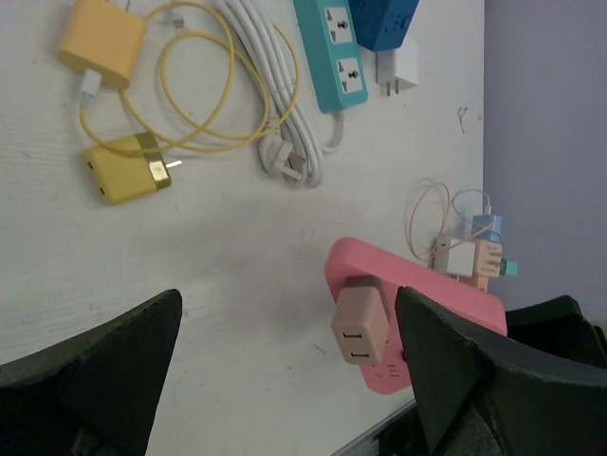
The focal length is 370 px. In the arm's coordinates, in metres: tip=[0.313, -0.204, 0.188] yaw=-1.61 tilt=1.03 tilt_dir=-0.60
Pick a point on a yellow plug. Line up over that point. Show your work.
Yellow plug: at (101, 42)
Where the gripper would land: (141, 257)
Error right in the picture ≈ -0.034 m
Error up in the picture ≈ 0.142 m
Picture right, in the arm's axes = (cos(yaw), sin(yaw)) = (cos(-1.61), sin(-1.61)) = (-0.039, -0.999)
Picture up, in the arm's axes = (-sin(yaw), cos(yaw)) = (0.999, -0.039)
Move = error right · picture right + error up · picture up = -0.034 · (-0.039, -0.999) + 0.142 · (0.999, -0.039) = (0.143, 0.028) m
Goal = tip + move = (0.313, -0.204) + (0.143, 0.028) = (0.456, -0.176) m
Distance to move = √(0.143² + 0.028²) = 0.146 m
Lined up to begin with (within 0.02 m)? 0.146 ≥ 0.02, so no
